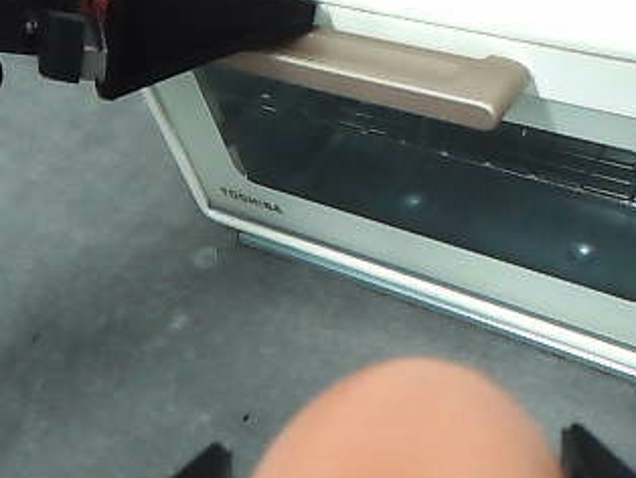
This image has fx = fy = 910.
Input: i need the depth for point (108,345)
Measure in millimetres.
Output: roughly 516 mm
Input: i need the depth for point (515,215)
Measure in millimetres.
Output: roughly 484 mm
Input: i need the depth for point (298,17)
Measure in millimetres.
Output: roughly 337 mm
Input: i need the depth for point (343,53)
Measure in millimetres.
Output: roughly 329 mm
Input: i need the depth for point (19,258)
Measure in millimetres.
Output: roughly 578 mm
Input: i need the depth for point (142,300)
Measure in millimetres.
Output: roughly 532 mm
